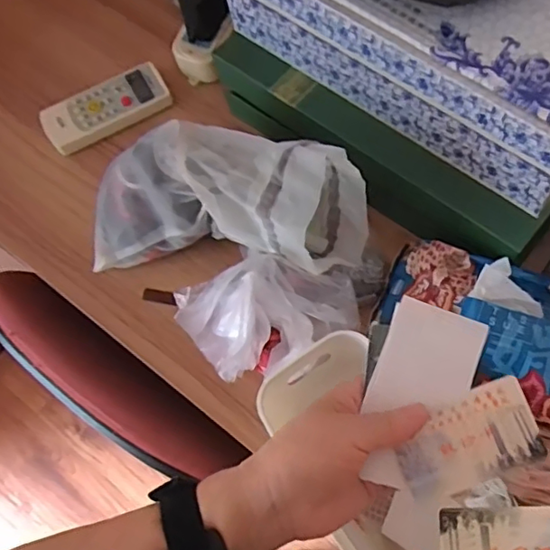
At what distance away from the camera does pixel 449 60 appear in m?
0.42

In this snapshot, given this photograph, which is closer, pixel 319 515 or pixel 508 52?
pixel 319 515

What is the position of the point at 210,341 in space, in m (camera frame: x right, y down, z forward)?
(-0.052, 0.059, 0.489)

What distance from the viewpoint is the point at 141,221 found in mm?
548

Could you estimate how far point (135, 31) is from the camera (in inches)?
30.05

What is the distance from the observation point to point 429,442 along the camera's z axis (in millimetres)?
323

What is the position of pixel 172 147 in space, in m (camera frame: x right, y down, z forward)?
(-0.080, -0.100, 0.498)

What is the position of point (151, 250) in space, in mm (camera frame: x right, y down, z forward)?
(-113, -19, 565)

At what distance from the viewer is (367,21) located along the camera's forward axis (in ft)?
1.48

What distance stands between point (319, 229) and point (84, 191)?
279 millimetres

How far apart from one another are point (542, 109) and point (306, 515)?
0.31m

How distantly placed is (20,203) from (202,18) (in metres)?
0.27

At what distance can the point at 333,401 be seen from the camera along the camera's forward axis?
0.33 metres

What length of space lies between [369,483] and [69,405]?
1.175 feet

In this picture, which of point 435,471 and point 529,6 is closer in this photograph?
point 435,471

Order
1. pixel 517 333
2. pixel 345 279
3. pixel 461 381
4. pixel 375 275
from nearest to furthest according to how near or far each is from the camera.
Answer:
1. pixel 461 381
2. pixel 517 333
3. pixel 345 279
4. pixel 375 275

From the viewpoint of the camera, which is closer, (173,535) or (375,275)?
(173,535)

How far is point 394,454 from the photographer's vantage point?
1.071 ft

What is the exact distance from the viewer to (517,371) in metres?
0.40

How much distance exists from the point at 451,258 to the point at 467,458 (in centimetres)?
20.5

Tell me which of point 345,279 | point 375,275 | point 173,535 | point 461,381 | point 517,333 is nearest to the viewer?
point 173,535

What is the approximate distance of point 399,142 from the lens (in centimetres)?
51.7
